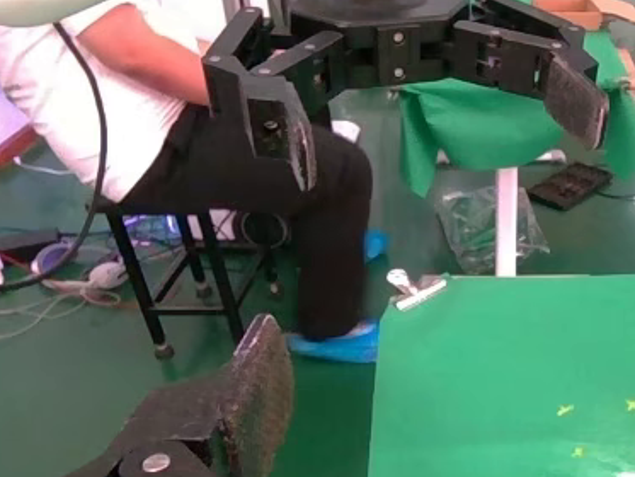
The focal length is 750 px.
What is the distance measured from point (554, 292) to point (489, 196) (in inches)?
67.21

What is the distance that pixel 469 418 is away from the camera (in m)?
0.679

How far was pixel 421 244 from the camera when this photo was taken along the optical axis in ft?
7.773

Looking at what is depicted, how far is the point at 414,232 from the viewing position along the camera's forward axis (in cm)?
242.4

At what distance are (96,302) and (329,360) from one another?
2.243 feet

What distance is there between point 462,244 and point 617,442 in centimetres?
172.2

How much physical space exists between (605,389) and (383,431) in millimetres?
221

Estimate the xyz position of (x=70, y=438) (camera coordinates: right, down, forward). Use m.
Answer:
(-0.514, 0.432, 1.706)

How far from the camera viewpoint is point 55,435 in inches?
67.71

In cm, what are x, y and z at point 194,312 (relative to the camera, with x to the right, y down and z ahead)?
(-28.9, 18.6, 193.1)

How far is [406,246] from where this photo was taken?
2366 millimetres

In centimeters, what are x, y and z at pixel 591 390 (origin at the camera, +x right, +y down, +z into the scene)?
(26.7, 14.9, 68.6)

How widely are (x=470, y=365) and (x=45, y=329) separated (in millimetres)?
1570

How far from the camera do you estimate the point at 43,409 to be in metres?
1.799

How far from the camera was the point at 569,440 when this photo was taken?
0.636 metres

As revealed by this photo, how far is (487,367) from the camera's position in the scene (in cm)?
73.9

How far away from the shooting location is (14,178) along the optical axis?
2.812 m

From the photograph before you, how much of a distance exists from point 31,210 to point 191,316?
83.6 cm
